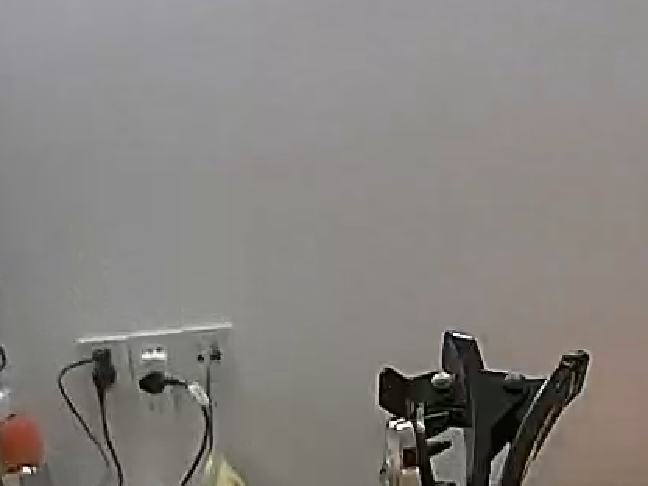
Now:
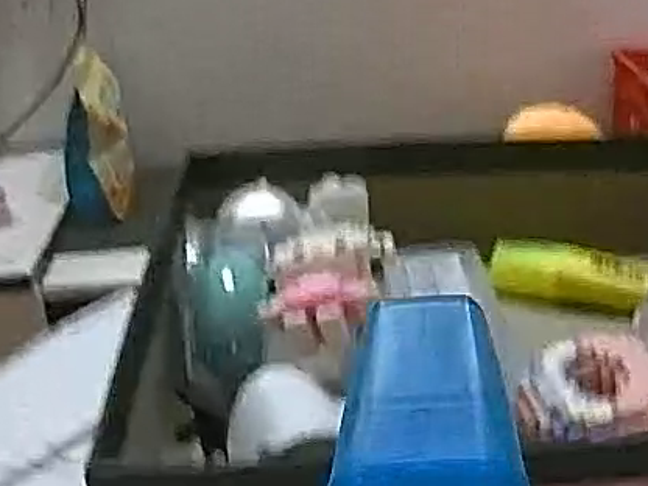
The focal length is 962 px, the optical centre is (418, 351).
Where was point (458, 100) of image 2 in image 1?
out of view
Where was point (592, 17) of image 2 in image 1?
out of view
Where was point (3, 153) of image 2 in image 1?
out of view
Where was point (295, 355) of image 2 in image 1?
out of view
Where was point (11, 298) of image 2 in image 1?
out of view
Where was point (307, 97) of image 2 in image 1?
out of view
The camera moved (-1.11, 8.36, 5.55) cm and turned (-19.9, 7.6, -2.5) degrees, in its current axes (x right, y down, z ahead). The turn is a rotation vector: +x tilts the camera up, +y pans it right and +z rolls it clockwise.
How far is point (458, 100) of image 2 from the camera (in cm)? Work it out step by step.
In image 1: out of view, so can't triangulate
Depth ≈ 139.9 cm
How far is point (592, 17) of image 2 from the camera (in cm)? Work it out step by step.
In image 1: out of view, so can't triangulate
Depth ≈ 135.0 cm
